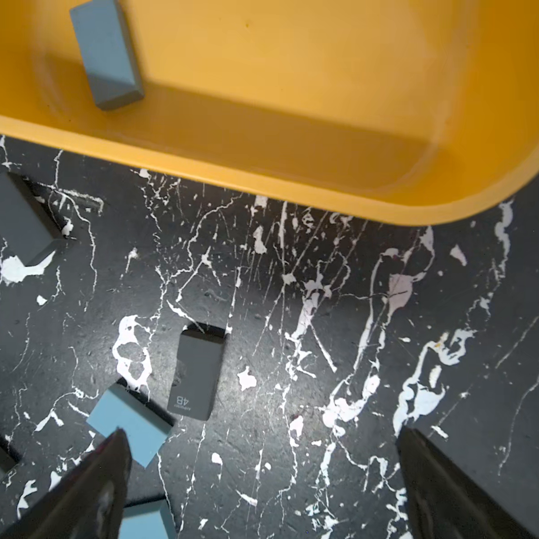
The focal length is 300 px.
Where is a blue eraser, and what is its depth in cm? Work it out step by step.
Pixel: (119, 410)
Edge pixels: (99, 401), (160, 447)
Span in pixels = √((160 − 99)² + (447 − 401)²) = 76 px
True span ≈ 4.3 cm
Depth = focal length × true span ÷ span in pixels = 300 × 4.3 ÷ 76 = 17.0 cm
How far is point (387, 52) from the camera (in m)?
0.150
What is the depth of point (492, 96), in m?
0.130
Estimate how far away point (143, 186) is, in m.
0.170
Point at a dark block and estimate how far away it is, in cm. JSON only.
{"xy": [17, 216], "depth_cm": 16.7}
